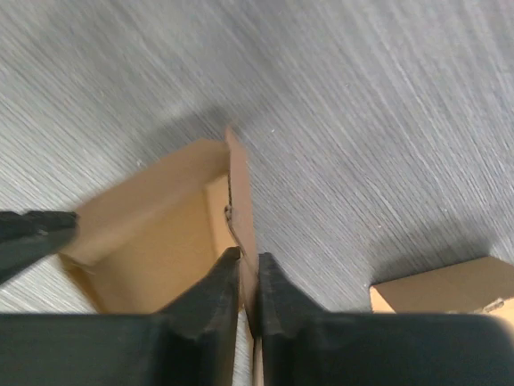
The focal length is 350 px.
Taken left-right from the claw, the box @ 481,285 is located 0.16 metres to the right.
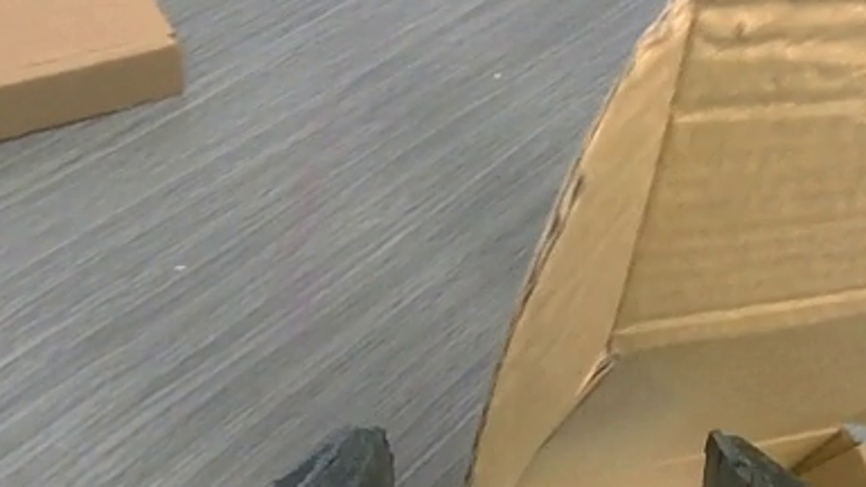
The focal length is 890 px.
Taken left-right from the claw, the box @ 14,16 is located 0.18 metres to the left.
